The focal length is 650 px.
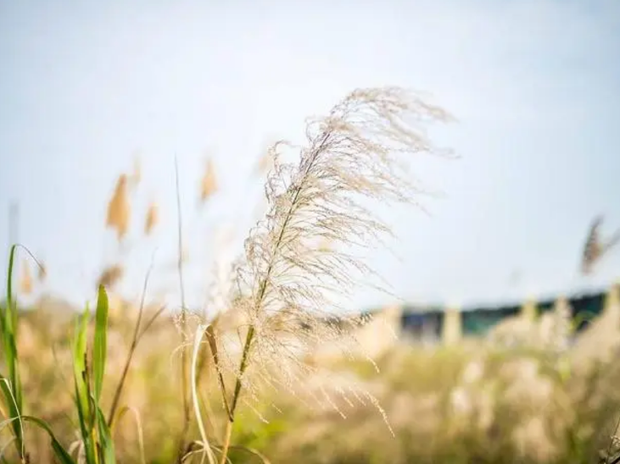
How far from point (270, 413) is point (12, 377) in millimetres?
2966

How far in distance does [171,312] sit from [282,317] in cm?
39

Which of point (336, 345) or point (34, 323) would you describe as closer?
point (336, 345)

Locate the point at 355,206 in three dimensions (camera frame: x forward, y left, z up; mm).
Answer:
(1206, -85, 48)

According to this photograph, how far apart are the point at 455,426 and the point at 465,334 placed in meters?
5.83

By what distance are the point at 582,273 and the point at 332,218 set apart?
2.54 meters

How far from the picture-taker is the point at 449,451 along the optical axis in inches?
155

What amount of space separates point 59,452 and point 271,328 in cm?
49

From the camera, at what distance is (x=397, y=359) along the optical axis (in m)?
6.30

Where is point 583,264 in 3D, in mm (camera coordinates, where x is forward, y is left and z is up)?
(3275, -1375, -164)

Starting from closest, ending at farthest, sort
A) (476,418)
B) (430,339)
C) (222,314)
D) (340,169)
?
(340,169) < (222,314) < (476,418) < (430,339)

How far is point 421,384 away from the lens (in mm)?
5646

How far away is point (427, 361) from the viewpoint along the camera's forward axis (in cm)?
661

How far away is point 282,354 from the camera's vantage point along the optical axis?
45.7 inches

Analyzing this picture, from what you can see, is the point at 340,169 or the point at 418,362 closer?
the point at 340,169

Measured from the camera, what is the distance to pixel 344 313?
120cm

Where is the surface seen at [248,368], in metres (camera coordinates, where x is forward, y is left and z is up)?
(1.19, 0.11, -0.25)

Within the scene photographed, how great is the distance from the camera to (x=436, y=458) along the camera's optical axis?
3.86 metres

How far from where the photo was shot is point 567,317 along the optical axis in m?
3.74

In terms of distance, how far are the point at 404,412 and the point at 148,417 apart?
157 cm

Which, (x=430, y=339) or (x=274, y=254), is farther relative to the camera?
(x=430, y=339)

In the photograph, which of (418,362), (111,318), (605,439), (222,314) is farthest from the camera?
(418,362)

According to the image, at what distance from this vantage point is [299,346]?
1.21m
